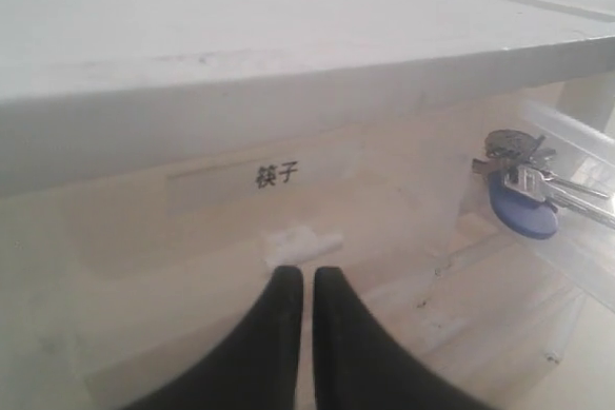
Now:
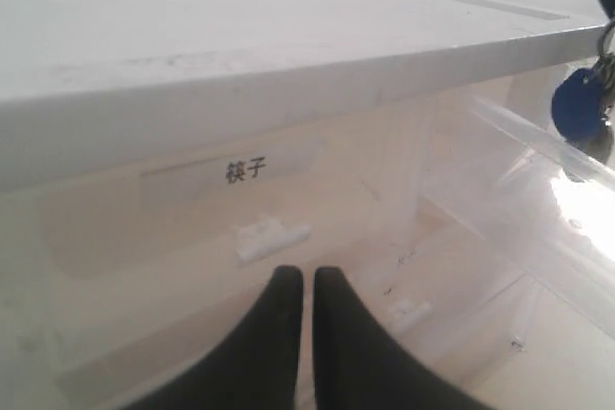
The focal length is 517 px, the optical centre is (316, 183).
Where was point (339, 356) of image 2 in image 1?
on the gripper
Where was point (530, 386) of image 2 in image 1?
[560, 391]
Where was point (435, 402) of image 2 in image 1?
on the gripper
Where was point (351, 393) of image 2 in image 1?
on the gripper
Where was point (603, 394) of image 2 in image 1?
out of view
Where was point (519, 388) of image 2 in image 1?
[549, 393]
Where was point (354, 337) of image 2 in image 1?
on the gripper
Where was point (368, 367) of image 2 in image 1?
on the gripper
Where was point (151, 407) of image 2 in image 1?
on the gripper
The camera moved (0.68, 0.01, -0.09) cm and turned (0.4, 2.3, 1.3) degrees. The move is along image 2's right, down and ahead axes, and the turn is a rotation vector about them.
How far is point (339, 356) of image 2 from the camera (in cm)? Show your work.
In image 1: it moves with the camera, so can't triangulate
Estimated depth ≈ 7.6 cm
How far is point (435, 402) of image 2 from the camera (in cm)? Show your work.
In image 1: it moves with the camera, so can't triangulate
Estimated depth ≈ 6.1 cm
